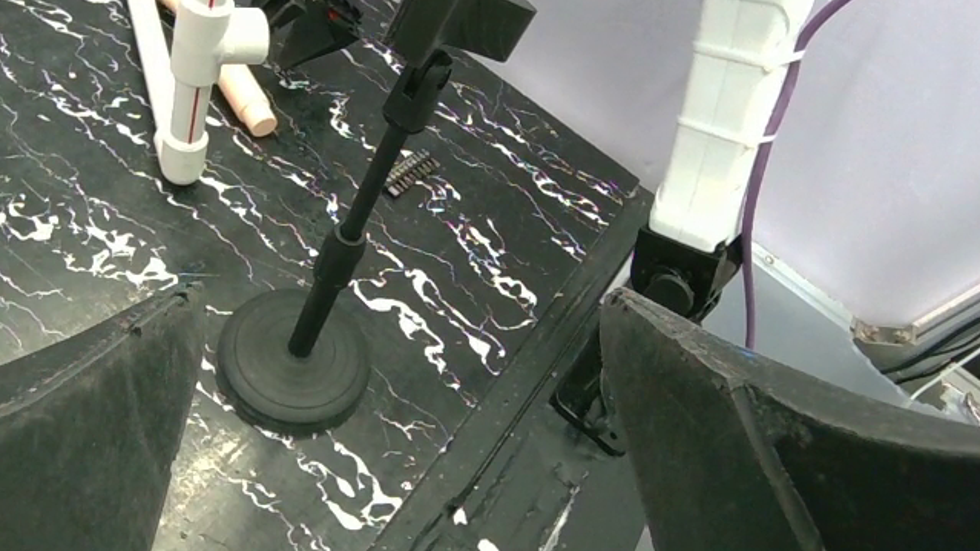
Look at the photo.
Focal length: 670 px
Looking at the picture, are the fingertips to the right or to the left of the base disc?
right

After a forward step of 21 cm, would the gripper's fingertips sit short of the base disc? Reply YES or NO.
NO.

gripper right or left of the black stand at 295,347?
right

